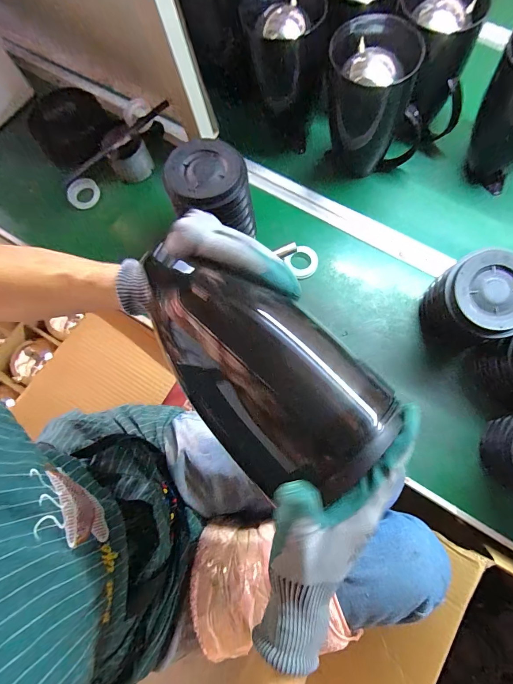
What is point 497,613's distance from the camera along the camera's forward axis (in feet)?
1.874

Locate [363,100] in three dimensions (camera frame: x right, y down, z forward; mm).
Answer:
(179, -376, 557)

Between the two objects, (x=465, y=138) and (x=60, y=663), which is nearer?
(x=60, y=663)

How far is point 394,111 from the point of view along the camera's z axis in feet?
1.780

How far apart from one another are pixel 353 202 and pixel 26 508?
2.266 ft

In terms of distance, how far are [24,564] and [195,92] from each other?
765mm

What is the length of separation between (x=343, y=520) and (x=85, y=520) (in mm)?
239

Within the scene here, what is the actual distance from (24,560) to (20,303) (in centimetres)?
23.4

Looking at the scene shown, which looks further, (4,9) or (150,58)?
(4,9)

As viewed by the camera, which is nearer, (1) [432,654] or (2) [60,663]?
(2) [60,663]

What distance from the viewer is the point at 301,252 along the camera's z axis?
2.007 ft

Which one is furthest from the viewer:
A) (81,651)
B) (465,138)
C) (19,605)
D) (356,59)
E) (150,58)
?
(150,58)

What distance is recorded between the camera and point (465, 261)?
1.415 feet

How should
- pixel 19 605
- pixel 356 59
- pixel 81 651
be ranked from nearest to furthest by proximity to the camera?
pixel 19 605 → pixel 81 651 → pixel 356 59

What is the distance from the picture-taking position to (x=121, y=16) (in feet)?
2.064

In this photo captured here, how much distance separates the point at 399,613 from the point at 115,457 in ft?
1.235

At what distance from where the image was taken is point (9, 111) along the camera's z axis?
0.798 m

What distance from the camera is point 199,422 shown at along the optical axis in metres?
0.488

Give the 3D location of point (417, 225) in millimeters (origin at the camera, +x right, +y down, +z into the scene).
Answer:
(330, -226, 659)

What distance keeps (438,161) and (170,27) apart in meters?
0.494

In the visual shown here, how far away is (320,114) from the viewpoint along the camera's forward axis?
25.87 inches

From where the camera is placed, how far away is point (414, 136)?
58.5cm

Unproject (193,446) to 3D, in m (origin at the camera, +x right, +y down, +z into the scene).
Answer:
(-0.078, 0.144, 0.445)
